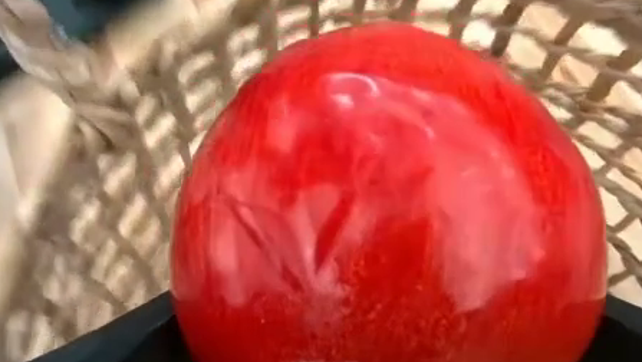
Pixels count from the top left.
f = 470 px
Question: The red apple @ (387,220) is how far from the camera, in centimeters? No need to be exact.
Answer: 7 centimeters

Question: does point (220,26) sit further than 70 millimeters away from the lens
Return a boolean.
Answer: true

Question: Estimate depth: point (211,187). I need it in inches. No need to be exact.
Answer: 3 inches

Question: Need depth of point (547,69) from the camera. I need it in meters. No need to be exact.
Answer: 0.21 meters

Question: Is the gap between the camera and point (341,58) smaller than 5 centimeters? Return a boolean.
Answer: false

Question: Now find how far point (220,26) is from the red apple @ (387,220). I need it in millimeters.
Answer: 133 millimeters

